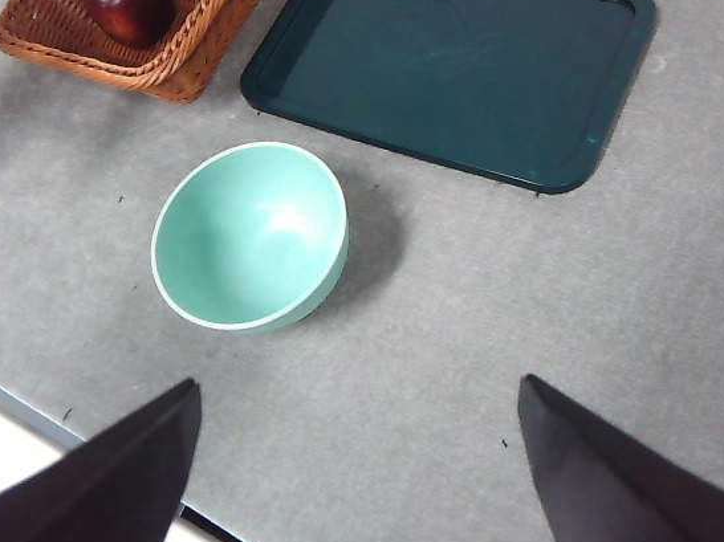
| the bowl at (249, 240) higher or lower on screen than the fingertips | higher |
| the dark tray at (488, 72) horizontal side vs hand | right |
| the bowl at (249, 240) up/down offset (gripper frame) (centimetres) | 6 down |
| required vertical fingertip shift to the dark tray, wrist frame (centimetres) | 4 up |
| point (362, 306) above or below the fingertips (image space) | above |
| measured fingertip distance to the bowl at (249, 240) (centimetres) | 28 |
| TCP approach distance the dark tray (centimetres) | 32 |
